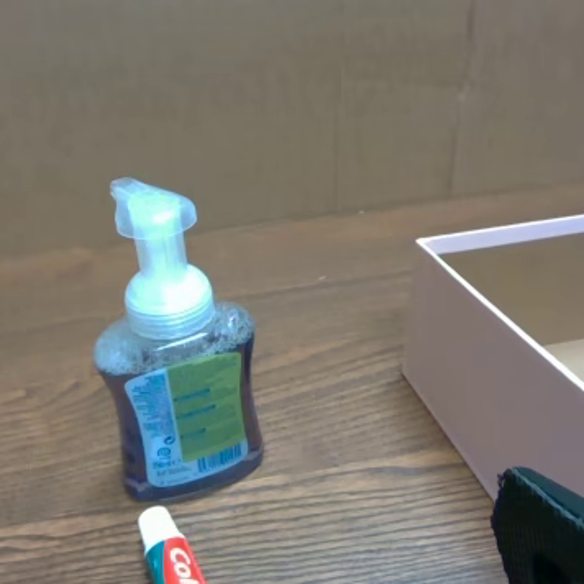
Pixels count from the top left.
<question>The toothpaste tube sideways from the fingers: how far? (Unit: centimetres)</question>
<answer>Left 3.9cm</answer>
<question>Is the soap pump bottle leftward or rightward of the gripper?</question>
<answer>Left</answer>
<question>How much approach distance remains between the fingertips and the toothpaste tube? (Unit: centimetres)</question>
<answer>11.2cm</answer>
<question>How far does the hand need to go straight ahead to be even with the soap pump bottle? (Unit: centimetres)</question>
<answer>14.5cm</answer>
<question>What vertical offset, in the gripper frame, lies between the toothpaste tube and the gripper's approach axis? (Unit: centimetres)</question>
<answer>Down 14.5cm</answer>
